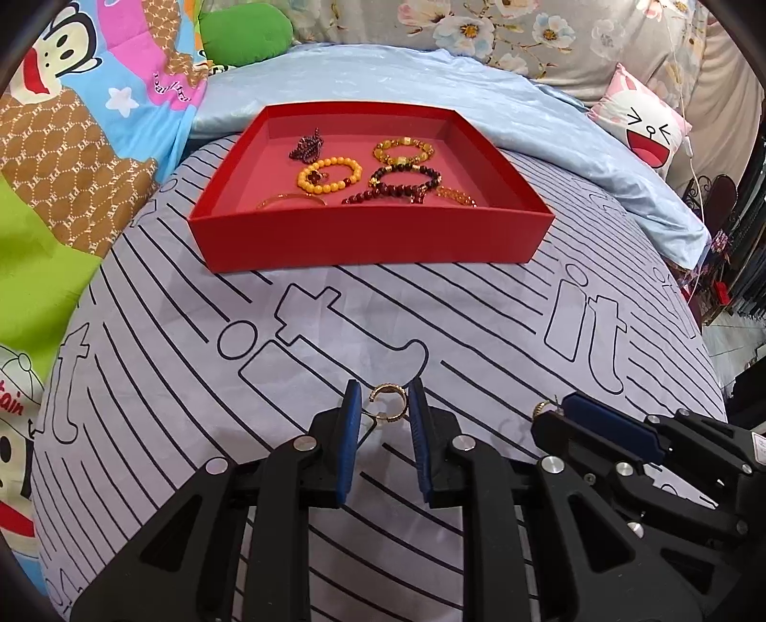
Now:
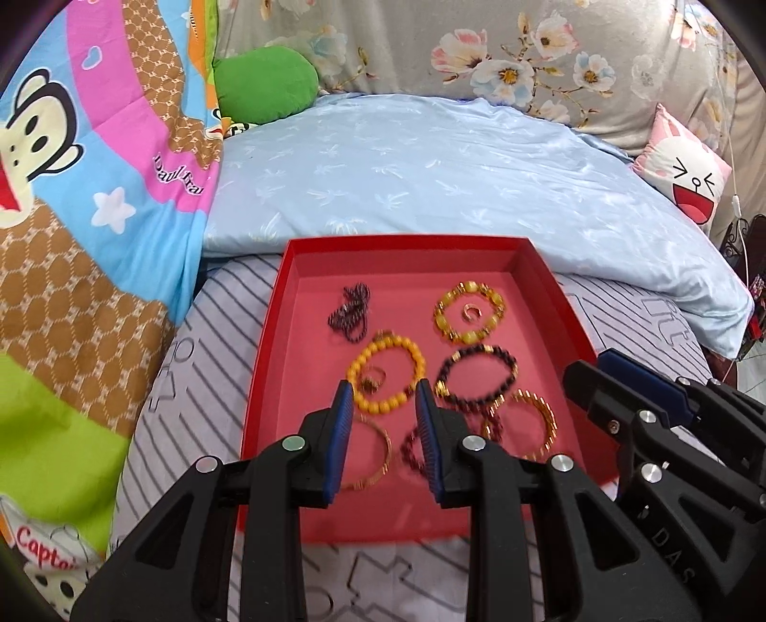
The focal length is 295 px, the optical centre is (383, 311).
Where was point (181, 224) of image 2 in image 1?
[173, 116]
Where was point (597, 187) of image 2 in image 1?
[539, 111]
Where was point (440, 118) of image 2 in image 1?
[400, 60]
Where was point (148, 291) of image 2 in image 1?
[143, 155]
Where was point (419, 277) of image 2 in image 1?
[363, 135]
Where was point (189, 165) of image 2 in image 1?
[182, 82]
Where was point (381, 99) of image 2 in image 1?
[349, 47]
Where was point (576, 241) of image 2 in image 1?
[501, 123]
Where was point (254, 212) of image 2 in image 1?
[236, 103]
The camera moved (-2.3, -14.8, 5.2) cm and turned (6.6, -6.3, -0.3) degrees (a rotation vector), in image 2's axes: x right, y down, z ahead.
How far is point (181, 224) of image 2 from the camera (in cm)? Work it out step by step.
Same point in image 1: (173, 116)
Lens distortion: too large to triangulate
Depth ≈ 29.4 cm
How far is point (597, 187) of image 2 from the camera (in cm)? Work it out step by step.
Same point in image 1: (539, 111)
Lens distortion: too large to triangulate
Depth ≈ 45.0 cm
